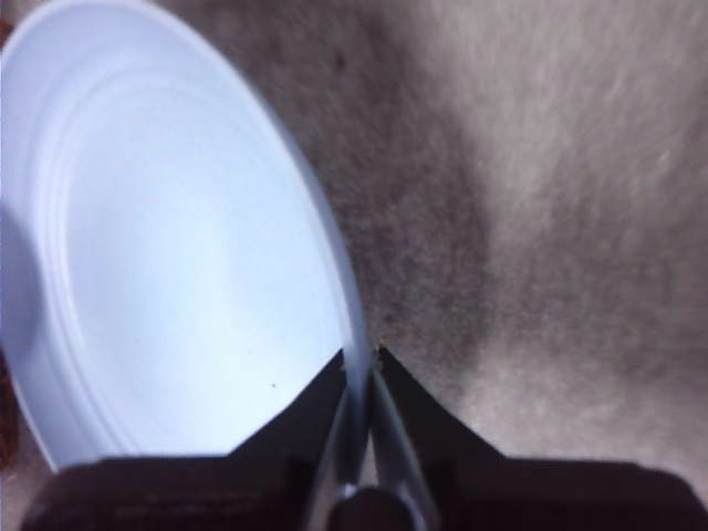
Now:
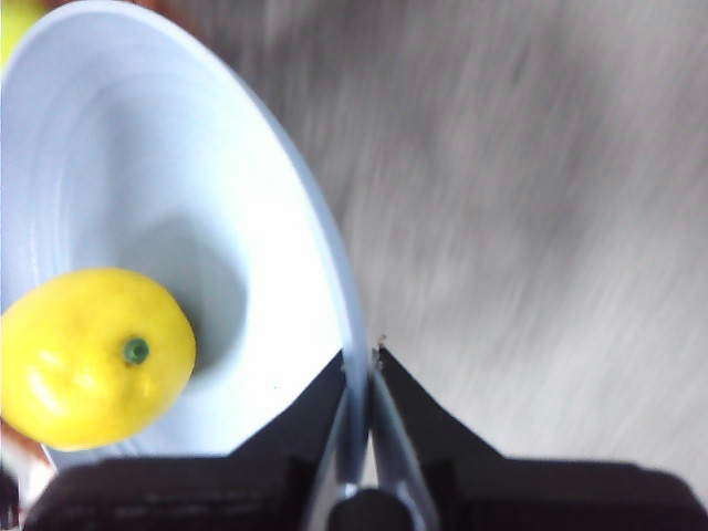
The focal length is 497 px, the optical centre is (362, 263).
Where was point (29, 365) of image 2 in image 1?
out of view
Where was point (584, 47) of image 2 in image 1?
[414, 33]
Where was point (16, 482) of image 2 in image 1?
out of view
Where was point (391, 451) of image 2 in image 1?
on the gripper
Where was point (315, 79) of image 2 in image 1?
hidden
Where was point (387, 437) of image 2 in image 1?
on the gripper
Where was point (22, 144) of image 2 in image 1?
out of view
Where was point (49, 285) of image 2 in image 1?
out of view
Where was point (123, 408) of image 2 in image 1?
out of view
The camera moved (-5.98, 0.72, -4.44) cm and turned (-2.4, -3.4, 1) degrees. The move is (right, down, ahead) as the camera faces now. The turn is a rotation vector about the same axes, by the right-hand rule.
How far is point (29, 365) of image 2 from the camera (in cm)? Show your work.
Match in image 1: out of view, so can't triangulate
Depth: about 14.3 cm
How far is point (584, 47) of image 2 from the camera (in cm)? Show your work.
Match in image 1: (414, 33)
Lens distortion: small
Corrected for the turn = (414, 33) rotated by (2.4, 3.4, -1) degrees = (441, 4)
Disparity in x = 441 - 584 = -143 px
Pixels from centre = 441 - 362 = 79 px
Depth = (focal length * move right - pixels from centre * move ahead) / disparity = (497 * (-5.98) - 79 * (-4.44)) / (-143) = (-2972.06 - (-350.76)) / (-143) = -2621.3 / (-143) = 18.3 cm
